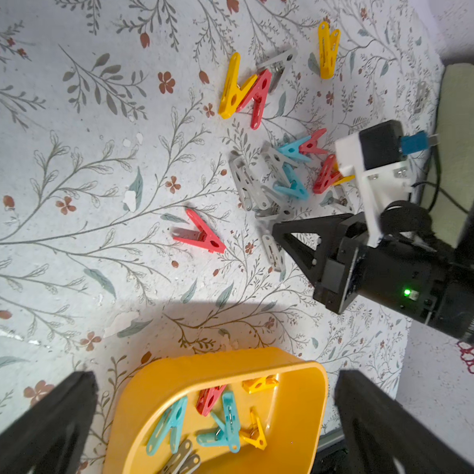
Which horizontal direction in the frame leads the teal-blue clothespin @ 171,422 to the teal clothespin @ 290,150? Right.
Which horizontal direction in the frame leads the teal-blue clothespin @ 171,422 to the yellow clothespin @ 326,38? Right.
On the screen, to get to the teal-blue clothespin @ 171,422, which vertical direction does the teal clothespin @ 290,150 need to take? Down.
Toward the teal-blue clothespin @ 171,422 in the image: is the yellow clothespin @ 326,38 moved up or down? Down.
